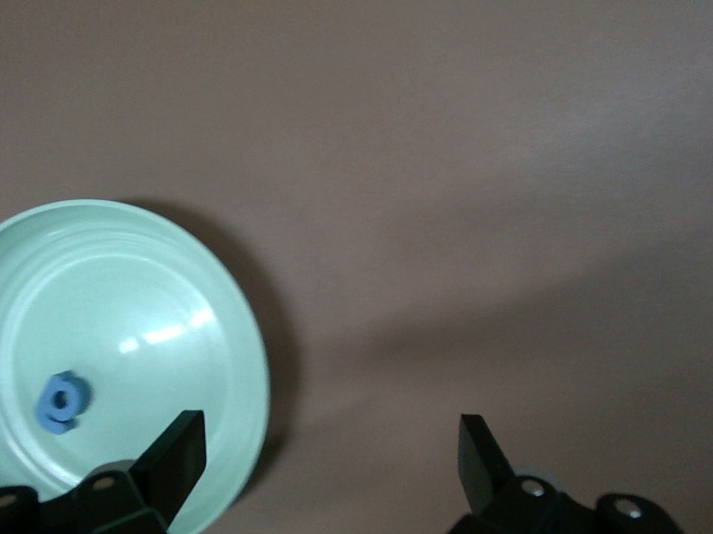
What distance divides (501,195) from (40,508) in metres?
0.226

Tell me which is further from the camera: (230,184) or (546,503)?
(230,184)

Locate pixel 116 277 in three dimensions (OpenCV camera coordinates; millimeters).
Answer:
(-142, 3, 250)

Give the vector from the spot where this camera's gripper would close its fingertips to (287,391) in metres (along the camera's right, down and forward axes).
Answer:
(-0.031, 0.007, 0.085)

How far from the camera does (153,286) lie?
0.813 ft

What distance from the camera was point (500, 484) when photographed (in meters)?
0.112

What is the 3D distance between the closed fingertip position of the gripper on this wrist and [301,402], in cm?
8.9

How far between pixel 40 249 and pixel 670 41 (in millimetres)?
364

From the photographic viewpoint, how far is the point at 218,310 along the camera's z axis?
0.789 feet

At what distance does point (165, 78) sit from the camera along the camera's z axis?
25.0 centimetres

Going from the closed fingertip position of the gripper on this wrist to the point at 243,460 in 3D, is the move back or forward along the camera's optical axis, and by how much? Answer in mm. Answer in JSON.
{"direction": "forward", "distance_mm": 63}

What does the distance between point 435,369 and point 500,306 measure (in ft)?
0.167

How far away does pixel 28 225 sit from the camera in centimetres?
23.5

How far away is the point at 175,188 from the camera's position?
251mm

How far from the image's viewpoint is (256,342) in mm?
222

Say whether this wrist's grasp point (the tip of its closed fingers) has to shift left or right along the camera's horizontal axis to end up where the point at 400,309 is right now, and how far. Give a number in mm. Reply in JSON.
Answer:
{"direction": "right", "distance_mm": 33}

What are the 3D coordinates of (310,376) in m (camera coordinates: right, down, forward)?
(-0.029, 0.060, 0.248)

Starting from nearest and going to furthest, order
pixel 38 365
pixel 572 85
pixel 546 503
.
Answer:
pixel 546 503 → pixel 572 85 → pixel 38 365

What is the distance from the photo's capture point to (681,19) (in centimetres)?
22.6

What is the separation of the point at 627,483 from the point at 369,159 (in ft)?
0.751

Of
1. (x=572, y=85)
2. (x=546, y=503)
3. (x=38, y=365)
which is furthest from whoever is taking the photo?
(x=38, y=365)

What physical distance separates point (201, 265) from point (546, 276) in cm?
18.8

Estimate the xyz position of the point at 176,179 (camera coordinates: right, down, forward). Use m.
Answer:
(-0.107, -0.054, 0.251)

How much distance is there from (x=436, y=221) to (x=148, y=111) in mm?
179

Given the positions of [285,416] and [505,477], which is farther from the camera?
[285,416]

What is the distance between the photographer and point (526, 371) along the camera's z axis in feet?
0.781
